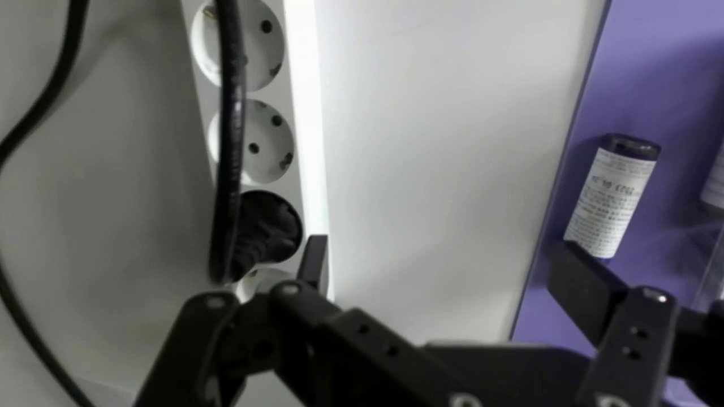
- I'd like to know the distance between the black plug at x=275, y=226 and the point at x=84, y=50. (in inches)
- Approximately 6.0 inches.
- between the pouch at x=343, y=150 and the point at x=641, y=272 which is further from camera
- I don't see any pouch in this image.
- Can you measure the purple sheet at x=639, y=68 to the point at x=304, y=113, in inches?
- Approximately 6.1 inches.
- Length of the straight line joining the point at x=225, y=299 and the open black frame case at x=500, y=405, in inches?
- I can't see the open black frame case here.
